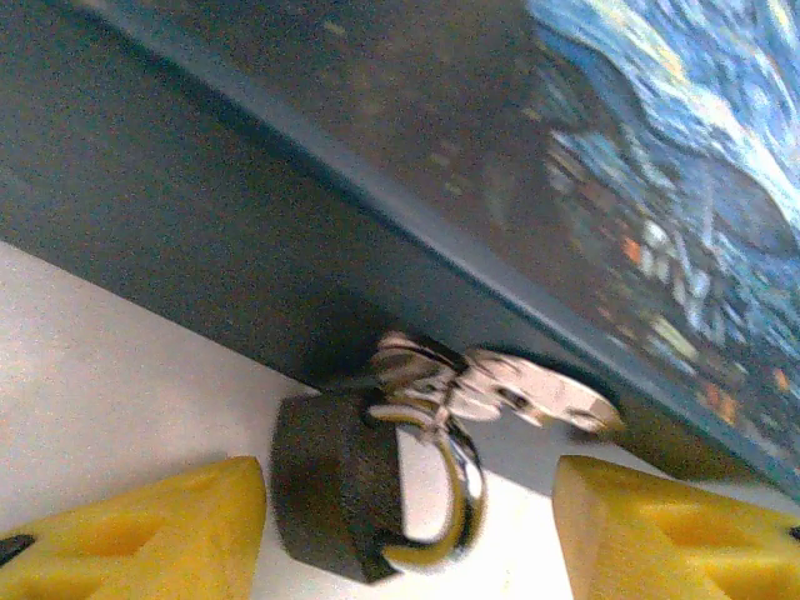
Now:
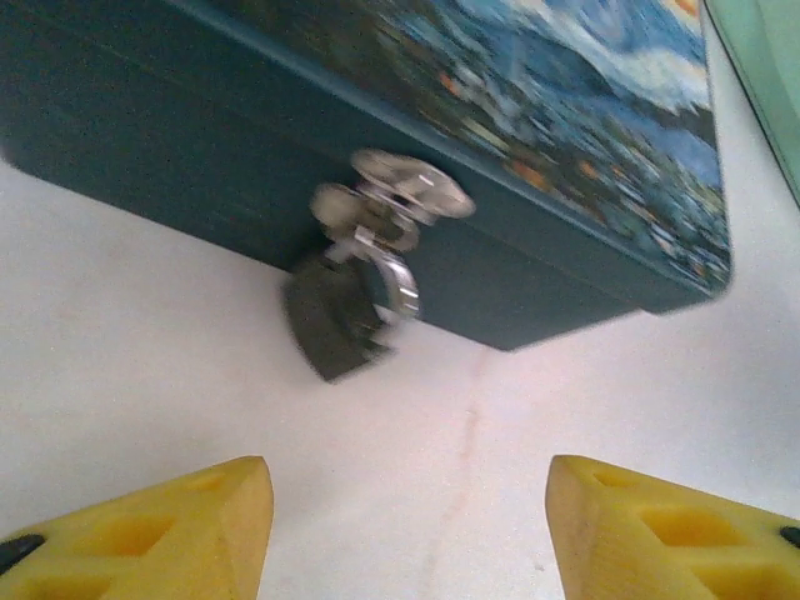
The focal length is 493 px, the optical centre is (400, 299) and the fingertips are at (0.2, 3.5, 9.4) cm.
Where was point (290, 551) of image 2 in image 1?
out of view
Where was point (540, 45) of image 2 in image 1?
[729, 178]
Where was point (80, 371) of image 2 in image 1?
out of view
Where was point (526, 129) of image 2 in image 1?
[717, 319]
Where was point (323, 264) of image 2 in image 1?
[356, 411]
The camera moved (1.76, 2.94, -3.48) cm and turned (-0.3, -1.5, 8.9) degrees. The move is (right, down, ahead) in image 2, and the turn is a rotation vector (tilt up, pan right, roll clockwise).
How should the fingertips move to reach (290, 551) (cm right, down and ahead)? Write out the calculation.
In image 1: out of view, so can't triangulate
Depth ≈ 12.4 cm
Right of the camera = (x - centre x) × depth / focal length = (290 - 400) × 12.4 / 493 = -2.8 cm
Down from the camera = (y - centre y) × depth / focal length = (551 - 299) × 12.4 / 493 = 6.3 cm
From the fingertips = (right, down, depth) - fingertips = (-2.8, 6.3, 12.4) - (0.2, 3.5, 9.4) = (-3.0, 2.8, 3.0) cm
Between the fingers? no
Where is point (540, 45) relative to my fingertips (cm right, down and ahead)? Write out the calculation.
In image 1: (729, 178)
Lens distortion: small
With the camera's turn undone = (729, 178) rotated by (0.3, 1.5, -8.9) degrees = (725, 122)
Parallax in x = 725 - 540 = 185 px
Pixels from centre = 725 - 400 = 325 px
Depth = (focal length × move right - pixels from centre × move ahead) / parallax = (493 × 1.76 - 325 × (-3.48)) / 185 = (867.68 - (-1131)) / 185 = 1998.68 / 185 = 10.8 cm
Right of the camera = (x - centre x) × depth / focal length = (540 - 400) × 10.8 / 493 = 3.1 cm
Down from the camera = (y - centre y) × depth / focal length = (45 - 299) × 10.8 / 493 = -5.6 cm
From the fingertips = (right, down, depth) - fingertips = (3.1, -5.6, 10.8) - (0.2, 3.5, 9.4) = (2.9, -9.1, 1.4) cm
Between the fingers? no
